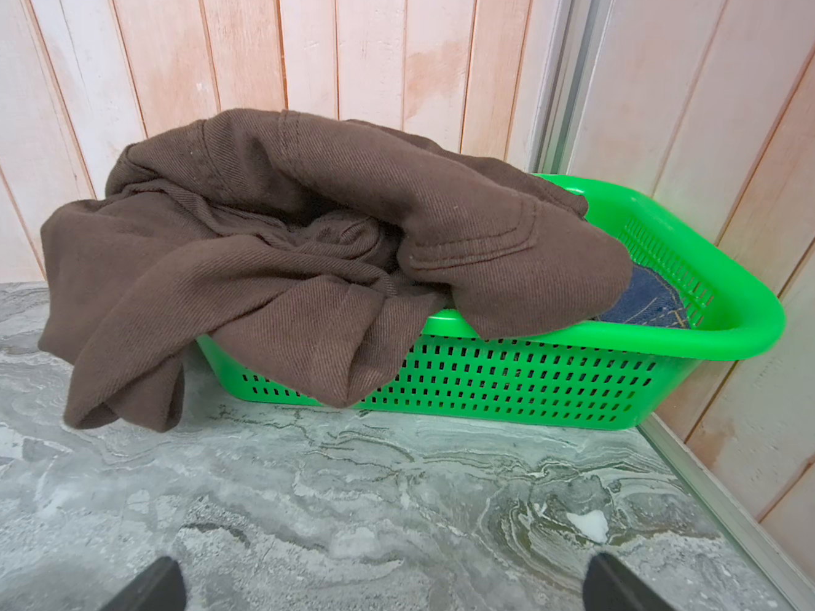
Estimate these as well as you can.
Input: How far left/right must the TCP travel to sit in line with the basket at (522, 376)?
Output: right by 0.084 metres
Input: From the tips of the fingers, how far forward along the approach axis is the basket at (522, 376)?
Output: about 0.144 metres
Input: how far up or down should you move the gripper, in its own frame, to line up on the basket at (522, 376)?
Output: down by 0.037 metres
